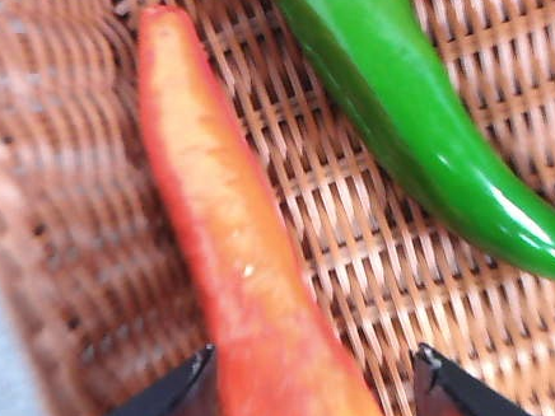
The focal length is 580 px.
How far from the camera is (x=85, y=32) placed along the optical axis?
163mm

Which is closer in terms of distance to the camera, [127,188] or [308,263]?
[127,188]

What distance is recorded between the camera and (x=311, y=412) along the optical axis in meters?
0.135

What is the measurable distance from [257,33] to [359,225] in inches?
2.59

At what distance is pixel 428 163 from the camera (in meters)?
0.150

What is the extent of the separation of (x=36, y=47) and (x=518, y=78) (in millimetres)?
132

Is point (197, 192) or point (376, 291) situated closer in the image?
point (197, 192)

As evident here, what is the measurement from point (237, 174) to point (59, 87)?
4.7 centimetres

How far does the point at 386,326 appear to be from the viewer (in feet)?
0.573

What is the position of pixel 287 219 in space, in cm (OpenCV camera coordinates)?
(0.3, 0.4, 17.9)

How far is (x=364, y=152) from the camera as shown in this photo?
176 millimetres

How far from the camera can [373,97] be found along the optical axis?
0.152 meters

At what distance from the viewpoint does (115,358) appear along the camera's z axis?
134 millimetres

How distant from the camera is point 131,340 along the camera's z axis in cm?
14.0

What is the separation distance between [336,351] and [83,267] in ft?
0.212

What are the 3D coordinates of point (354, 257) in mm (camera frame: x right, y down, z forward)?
(24, 15, 176)

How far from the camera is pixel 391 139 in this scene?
0.503 ft

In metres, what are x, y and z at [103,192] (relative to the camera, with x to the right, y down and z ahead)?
(-0.043, -0.004, 0.148)

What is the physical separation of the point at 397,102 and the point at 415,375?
0.225ft

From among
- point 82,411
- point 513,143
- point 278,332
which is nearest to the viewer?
point 82,411

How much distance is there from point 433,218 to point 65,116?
0.345ft

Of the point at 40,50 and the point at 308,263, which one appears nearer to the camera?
the point at 40,50

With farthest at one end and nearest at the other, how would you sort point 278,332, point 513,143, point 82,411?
point 513,143 > point 278,332 > point 82,411
